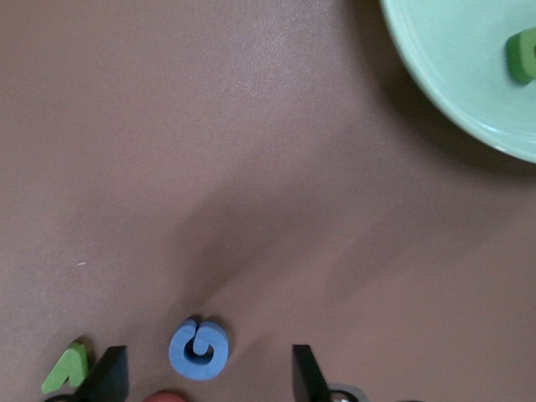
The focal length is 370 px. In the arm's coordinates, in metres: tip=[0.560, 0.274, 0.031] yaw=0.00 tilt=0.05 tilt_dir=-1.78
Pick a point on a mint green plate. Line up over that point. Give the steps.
Mint green plate: pixel (450, 37)
Where the gripper would land: (212, 328)
Gap right in the image: about 0.114 m
Gap up in the image: about 0.142 m
Image right, in the arm's axes = (cos(yaw), sin(yaw)) = (cos(0.00), sin(0.00)) = (1.000, 0.000)
Image up, in the arm's axes = (-sin(yaw), cos(yaw)) = (0.000, 1.000)
Move = gap right * image right + gap up * image up = 0.114 * (1.000, 0.000) + 0.142 * (0.000, 1.000) = (0.114, 0.142) m
New position = tip + move = (0.560, 0.274) + (0.114, 0.142) = (0.674, 0.416) m
Length of the move = sqrt(0.114^2 + 0.142^2) = 0.182 m
Lined up before moving (within 0.02 m)? 0.182 >= 0.02, so no
